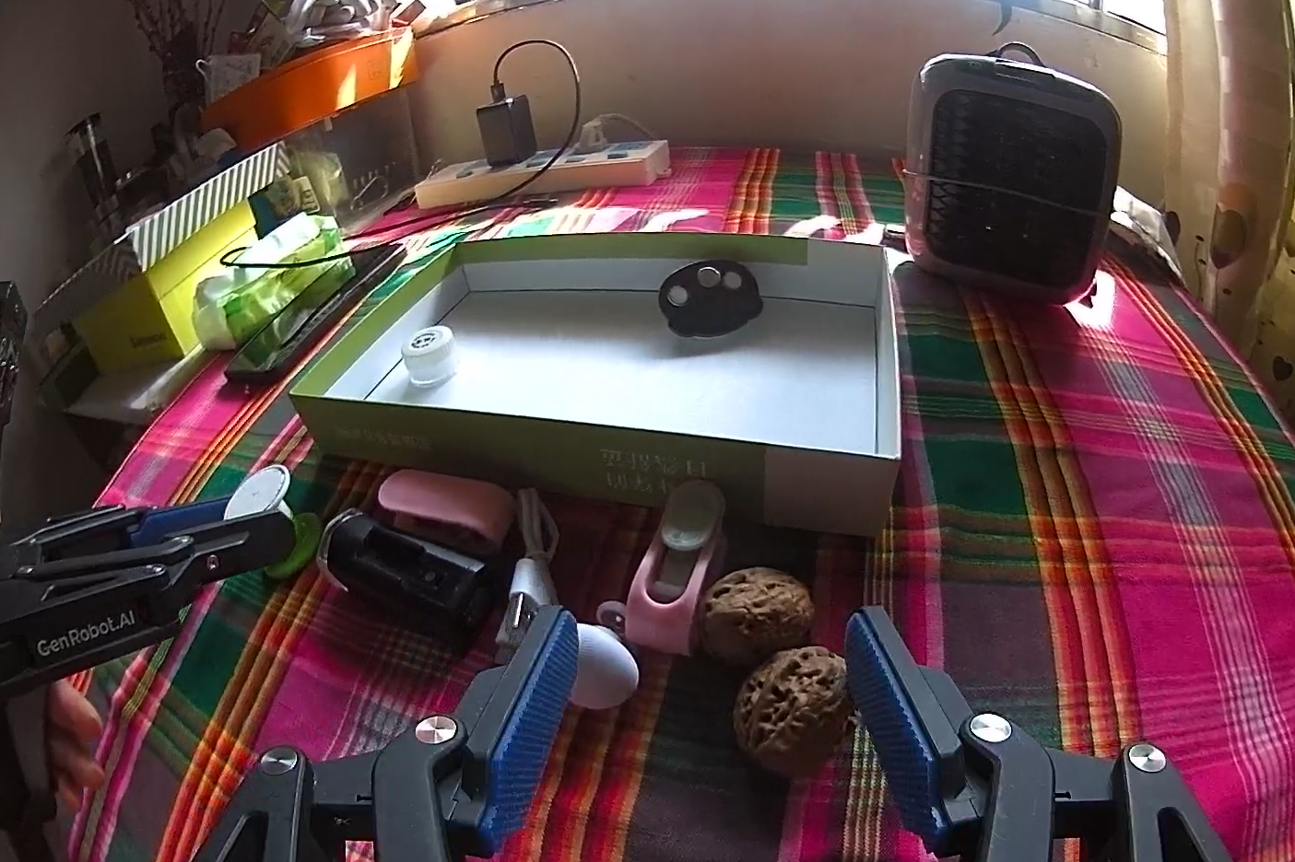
Need depth of the walnut from the camera. [m] -> About 0.114 m
Tell me which of the small heater and the pink case is more distant from the lens. -> The small heater
How wide must the gripper open to fit around the black disc? [m] -> About 0.046 m
Range to the pink clip-like gadget? [m] -> About 0.151 m
Which sits in front relative to the camera, the black disc or the white egg-shaped knob? -> The white egg-shaped knob
Estimate the camera's range to the shallow green-sided cardboard box. [m] -> About 0.160 m
